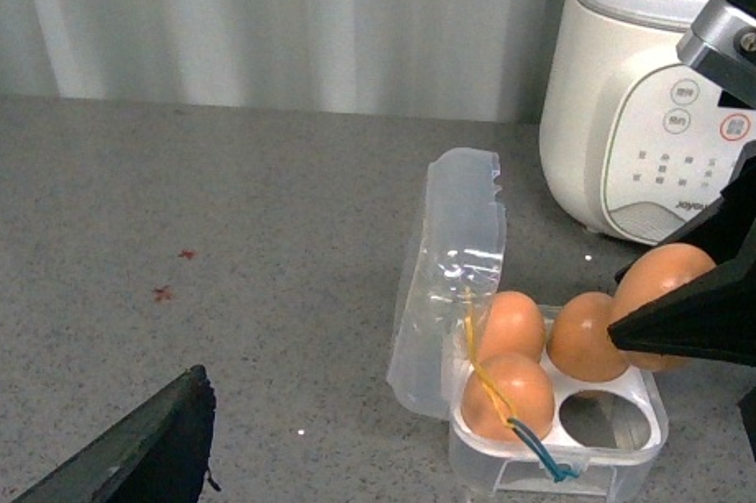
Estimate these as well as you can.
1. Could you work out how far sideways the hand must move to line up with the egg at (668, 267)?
right by 9.0 cm
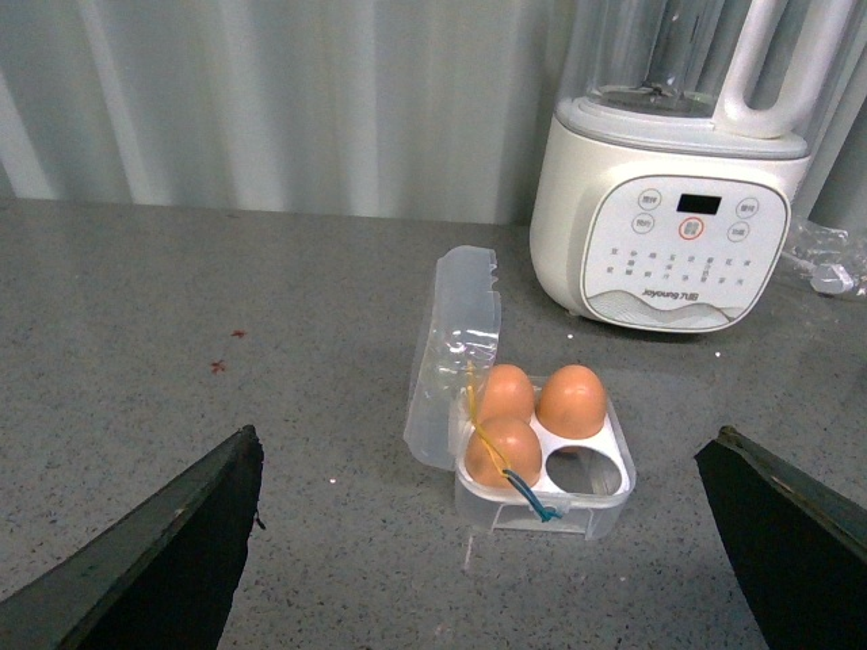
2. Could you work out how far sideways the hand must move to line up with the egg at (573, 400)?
right by 7.4 cm
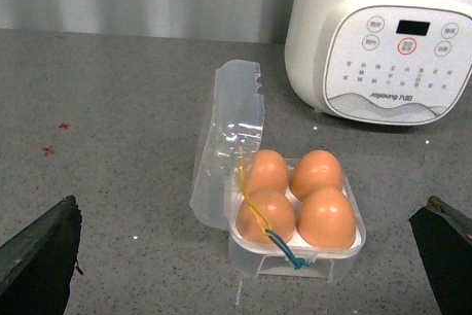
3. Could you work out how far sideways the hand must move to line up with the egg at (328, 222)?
right by 7.3 cm
